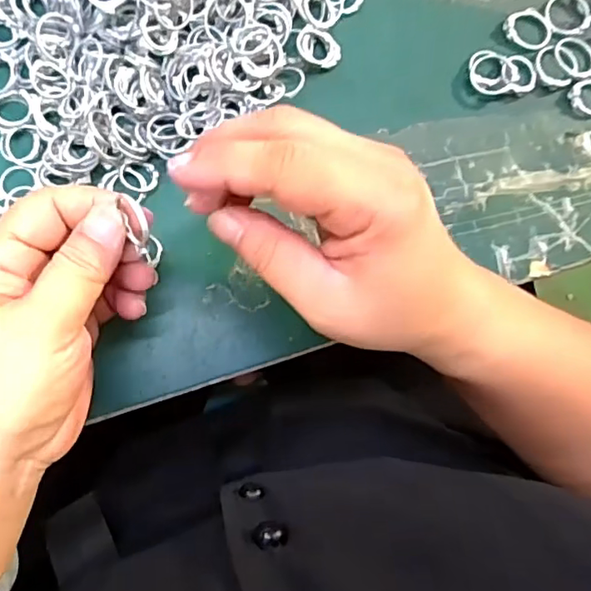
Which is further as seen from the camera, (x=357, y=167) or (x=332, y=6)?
(x=332, y=6)

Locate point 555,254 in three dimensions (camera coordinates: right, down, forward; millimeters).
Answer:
(131, -20, 315)

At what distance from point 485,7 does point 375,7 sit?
6.1 centimetres

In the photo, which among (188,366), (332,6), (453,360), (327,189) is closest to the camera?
(327,189)

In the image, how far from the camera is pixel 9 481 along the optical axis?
192mm

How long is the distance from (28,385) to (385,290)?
0.416 feet

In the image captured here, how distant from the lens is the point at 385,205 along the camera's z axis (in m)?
0.19

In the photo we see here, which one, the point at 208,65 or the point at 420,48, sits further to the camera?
the point at 420,48

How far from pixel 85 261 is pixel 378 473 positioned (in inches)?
5.71

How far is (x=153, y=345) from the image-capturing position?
0.907ft

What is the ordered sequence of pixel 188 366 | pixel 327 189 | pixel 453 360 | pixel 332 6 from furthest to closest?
pixel 332 6 > pixel 188 366 > pixel 453 360 > pixel 327 189

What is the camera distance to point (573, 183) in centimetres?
32.3

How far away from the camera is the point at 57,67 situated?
11.03 inches

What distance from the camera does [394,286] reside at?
0.670 feet

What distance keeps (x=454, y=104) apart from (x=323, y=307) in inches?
6.70

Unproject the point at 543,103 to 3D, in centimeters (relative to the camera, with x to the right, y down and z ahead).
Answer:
(13.0, -10.2, 32.9)

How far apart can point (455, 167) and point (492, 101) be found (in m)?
0.04

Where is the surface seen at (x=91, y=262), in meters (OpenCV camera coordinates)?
(-0.075, -0.012, 0.198)

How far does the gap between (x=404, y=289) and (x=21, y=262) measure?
14.0cm

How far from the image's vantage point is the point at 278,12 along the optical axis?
0.980ft

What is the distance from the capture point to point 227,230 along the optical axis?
213 millimetres

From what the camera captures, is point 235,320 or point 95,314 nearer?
point 95,314

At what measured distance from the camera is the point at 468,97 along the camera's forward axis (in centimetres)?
32.1
